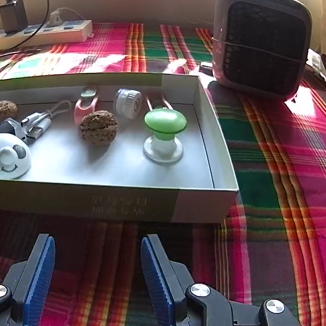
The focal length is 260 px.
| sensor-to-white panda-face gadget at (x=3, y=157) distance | 16 centimetres. |
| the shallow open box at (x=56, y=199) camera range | 15 centimetres. |
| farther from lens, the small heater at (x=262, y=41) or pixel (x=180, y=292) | The small heater at (x=262, y=41). |
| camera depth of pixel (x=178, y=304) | 7 centimetres. |
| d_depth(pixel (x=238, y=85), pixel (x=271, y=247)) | 13 centimetres. |
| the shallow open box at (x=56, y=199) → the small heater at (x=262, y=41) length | 26 centimetres. |
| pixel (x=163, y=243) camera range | 16 centimetres. |
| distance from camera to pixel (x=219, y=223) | 17 centimetres. |
